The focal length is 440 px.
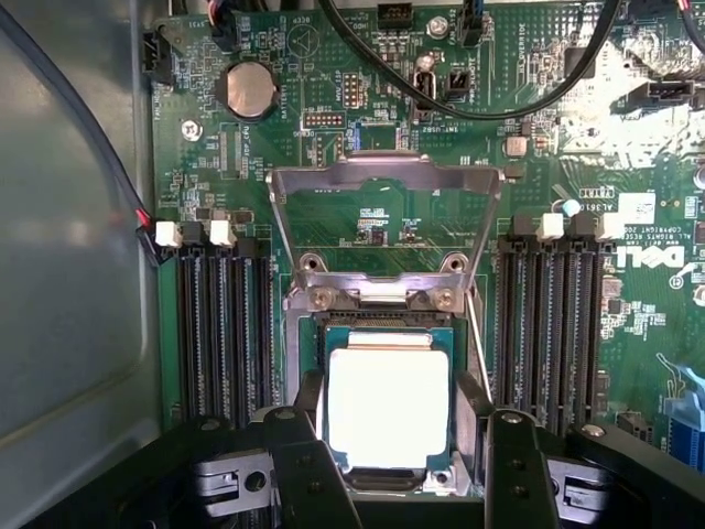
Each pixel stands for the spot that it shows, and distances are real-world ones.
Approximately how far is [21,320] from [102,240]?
0.136 ft

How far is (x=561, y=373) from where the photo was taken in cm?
16.6

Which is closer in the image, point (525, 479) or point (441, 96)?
point (525, 479)

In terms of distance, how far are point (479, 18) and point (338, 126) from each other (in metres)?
0.06

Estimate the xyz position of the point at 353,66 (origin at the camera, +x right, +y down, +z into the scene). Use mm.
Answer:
(0, -78, 165)

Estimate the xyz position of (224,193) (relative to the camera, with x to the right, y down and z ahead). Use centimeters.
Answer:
(-5.1, -3.0, 17.3)

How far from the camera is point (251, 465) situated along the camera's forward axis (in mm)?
96

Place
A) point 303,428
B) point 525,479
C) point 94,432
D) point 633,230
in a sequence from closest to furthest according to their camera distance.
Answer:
1. point 525,479
2. point 303,428
3. point 94,432
4. point 633,230

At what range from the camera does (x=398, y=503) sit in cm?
7.8

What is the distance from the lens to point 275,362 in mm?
175

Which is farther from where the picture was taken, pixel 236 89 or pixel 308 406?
pixel 236 89

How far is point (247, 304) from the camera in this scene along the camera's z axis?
17.3 cm

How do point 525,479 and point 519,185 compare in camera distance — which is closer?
point 525,479

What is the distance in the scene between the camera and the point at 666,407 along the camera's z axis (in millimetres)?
167

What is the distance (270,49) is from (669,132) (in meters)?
0.15

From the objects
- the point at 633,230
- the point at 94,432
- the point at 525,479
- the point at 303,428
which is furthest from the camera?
the point at 633,230

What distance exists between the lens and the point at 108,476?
0.271 feet

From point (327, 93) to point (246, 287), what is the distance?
0.08 metres

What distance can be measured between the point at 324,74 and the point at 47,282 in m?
0.12

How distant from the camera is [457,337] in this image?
6.62 inches

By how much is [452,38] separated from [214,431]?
0.16 m

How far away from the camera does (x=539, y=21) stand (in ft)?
0.52

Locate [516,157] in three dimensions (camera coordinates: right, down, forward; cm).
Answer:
(6.2, -4.2, 16.3)
